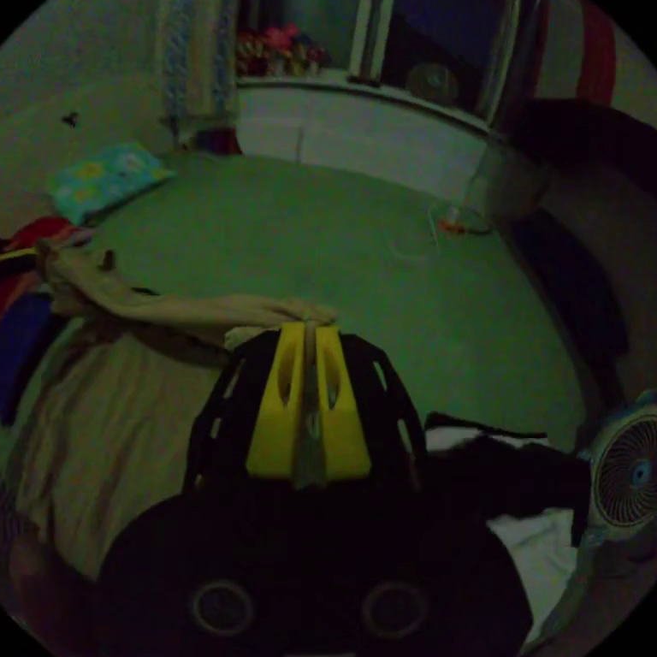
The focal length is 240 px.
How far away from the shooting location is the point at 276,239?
587mm

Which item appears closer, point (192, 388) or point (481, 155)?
point (192, 388)

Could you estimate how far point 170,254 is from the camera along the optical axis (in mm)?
502

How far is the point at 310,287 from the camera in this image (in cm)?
48.9

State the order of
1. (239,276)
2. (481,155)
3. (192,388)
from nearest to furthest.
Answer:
(192,388)
(239,276)
(481,155)

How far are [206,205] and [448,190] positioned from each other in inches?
45.23

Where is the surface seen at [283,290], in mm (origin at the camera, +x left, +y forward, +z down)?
(90, 472, -77)

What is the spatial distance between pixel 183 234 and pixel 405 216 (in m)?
0.741

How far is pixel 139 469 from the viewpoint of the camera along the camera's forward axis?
228 millimetres

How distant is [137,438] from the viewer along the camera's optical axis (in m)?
0.251

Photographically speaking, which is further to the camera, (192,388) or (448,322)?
(448,322)

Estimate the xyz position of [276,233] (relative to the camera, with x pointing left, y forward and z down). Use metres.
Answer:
(0.136, 0.604, -0.255)

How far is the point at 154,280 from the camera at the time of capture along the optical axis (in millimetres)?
441

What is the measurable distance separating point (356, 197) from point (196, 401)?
87.4 centimetres

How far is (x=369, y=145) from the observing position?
3.332 feet

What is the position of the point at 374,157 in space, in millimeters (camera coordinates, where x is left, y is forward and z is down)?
(-244, 1053, -878)

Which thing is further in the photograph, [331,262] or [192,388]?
[331,262]

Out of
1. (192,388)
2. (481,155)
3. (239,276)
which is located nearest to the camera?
(192,388)

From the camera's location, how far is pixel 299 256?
55.1 centimetres

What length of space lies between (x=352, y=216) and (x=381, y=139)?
67.2 centimetres

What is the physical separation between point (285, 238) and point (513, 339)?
63.7 centimetres

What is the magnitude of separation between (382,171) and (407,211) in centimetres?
44.5

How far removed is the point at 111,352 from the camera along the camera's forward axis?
31.4 cm
